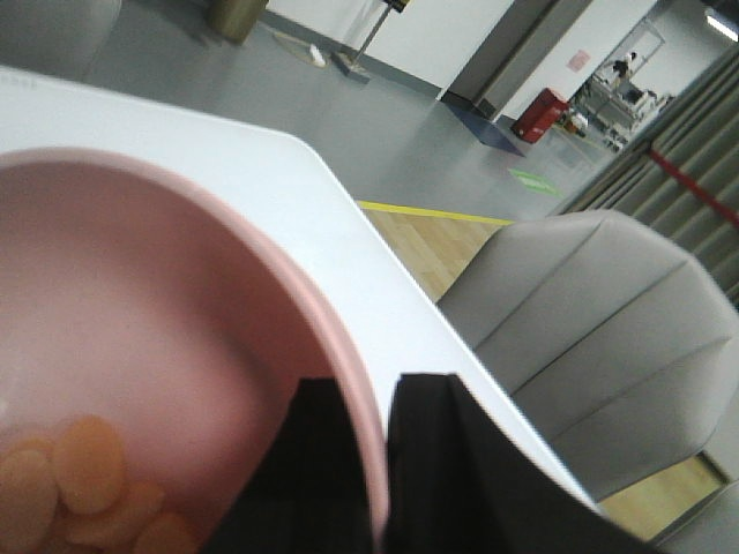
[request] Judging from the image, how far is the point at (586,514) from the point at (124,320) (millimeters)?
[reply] 121 millimeters
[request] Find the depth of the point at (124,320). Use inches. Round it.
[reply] 6 inches
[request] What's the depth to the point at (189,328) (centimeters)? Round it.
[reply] 15 centimeters
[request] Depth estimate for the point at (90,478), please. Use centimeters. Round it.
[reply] 15 centimeters
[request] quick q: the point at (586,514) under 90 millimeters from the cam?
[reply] yes
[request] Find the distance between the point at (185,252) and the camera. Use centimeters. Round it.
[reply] 13 centimeters
